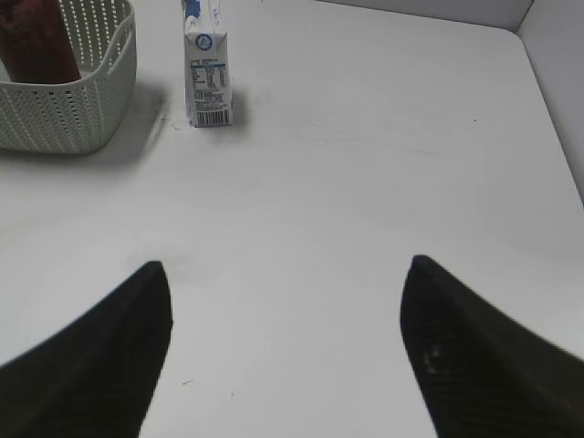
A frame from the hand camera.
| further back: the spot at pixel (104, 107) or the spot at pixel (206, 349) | the spot at pixel (104, 107) |
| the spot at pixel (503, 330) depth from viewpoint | 8.3 cm |
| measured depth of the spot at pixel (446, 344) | 9.4 cm |
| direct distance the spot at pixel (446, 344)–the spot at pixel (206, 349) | 25.4 cm |
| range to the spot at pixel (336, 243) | 38.2 cm |
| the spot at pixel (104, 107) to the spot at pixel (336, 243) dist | 22.7 cm |
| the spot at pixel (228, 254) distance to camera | 36.7 cm |
